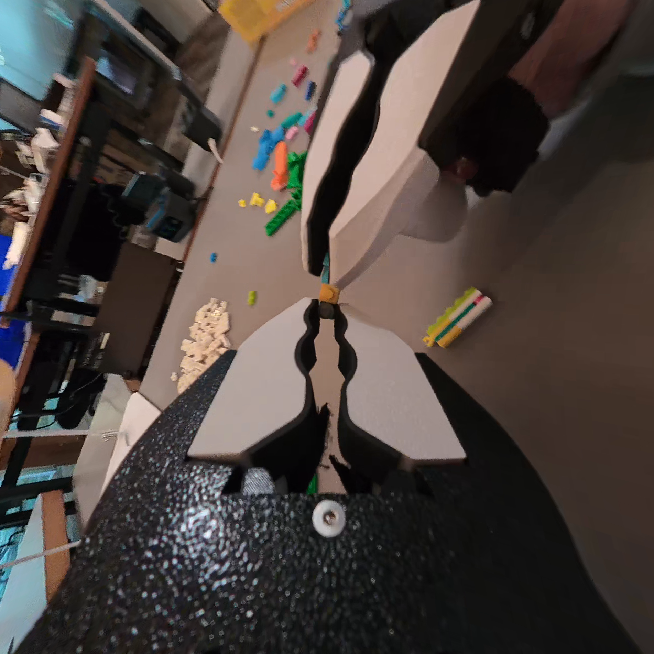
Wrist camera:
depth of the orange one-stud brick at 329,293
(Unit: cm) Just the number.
12.2
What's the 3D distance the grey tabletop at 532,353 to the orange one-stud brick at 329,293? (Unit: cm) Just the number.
12.1
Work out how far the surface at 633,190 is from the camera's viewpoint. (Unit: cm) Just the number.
14.2
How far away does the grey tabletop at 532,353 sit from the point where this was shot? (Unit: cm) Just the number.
15.4
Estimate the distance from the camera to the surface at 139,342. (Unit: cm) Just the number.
54.8
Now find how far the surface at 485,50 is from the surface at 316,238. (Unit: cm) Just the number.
7.3
